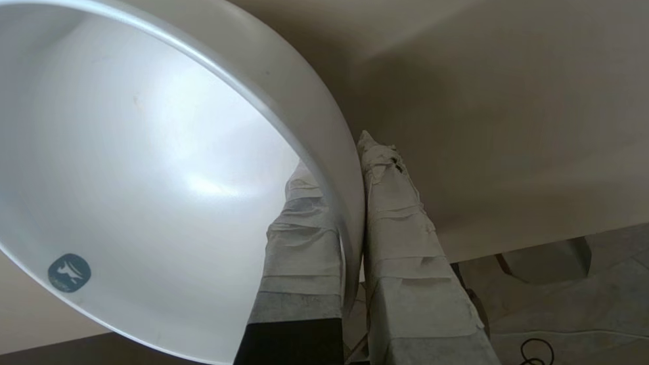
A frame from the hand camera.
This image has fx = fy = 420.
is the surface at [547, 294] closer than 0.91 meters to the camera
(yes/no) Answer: no
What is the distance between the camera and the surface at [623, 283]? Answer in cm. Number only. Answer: 131
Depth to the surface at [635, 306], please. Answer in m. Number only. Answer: 1.36
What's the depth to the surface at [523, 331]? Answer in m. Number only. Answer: 1.55
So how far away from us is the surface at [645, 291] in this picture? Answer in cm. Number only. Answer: 131
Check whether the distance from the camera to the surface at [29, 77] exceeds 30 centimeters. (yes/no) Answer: no
